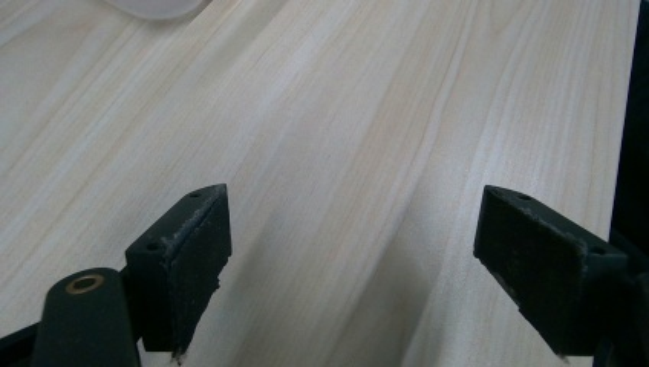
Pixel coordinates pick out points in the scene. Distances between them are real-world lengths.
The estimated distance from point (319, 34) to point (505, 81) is 3.6 inches.
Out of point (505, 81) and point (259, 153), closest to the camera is point (259, 153).
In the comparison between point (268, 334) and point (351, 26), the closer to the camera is point (268, 334).
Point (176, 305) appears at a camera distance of 2.6 inches.
